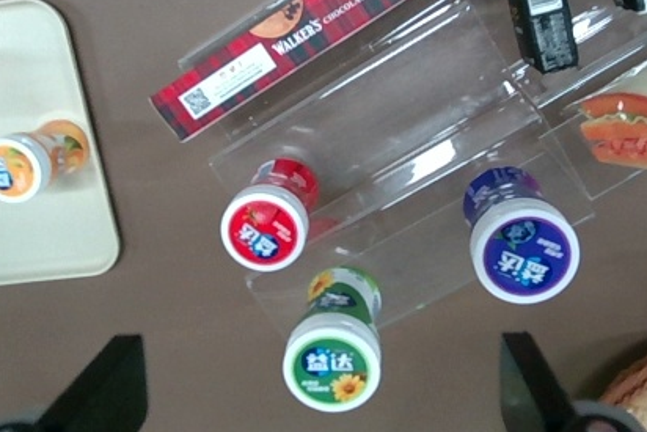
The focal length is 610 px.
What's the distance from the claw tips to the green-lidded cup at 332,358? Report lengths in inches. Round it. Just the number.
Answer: 8
